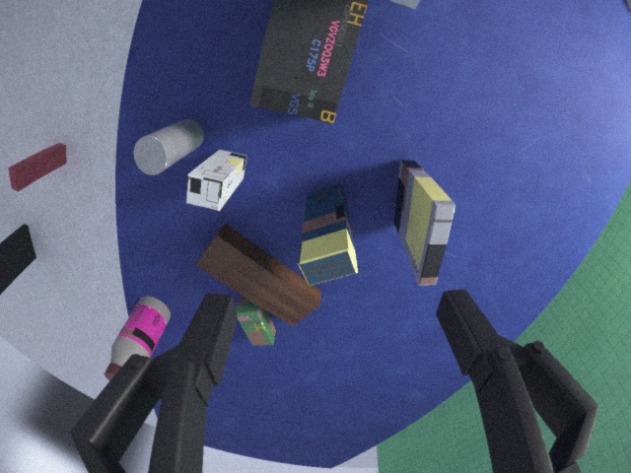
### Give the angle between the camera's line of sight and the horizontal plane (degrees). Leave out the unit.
58

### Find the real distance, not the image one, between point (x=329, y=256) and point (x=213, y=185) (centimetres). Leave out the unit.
8.0

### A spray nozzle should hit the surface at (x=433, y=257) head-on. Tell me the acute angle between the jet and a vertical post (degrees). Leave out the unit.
0

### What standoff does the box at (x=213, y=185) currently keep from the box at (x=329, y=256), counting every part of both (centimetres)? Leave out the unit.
5.3

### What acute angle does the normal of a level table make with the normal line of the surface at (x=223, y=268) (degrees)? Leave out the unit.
0

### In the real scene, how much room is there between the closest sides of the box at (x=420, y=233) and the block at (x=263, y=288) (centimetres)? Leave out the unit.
9.8

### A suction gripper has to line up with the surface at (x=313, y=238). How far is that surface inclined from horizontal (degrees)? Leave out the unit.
90

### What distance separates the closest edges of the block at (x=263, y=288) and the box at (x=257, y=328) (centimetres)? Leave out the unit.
0.7

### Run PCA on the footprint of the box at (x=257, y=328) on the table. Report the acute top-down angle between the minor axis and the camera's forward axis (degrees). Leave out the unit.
78

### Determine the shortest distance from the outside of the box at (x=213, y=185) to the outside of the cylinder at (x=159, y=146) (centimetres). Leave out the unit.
1.6

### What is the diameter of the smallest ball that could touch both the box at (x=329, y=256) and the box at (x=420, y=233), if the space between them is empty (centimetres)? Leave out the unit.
4.0

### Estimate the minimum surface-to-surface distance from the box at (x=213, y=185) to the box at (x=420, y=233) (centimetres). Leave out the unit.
11.6

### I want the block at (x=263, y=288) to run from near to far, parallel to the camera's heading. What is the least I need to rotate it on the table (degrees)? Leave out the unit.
52

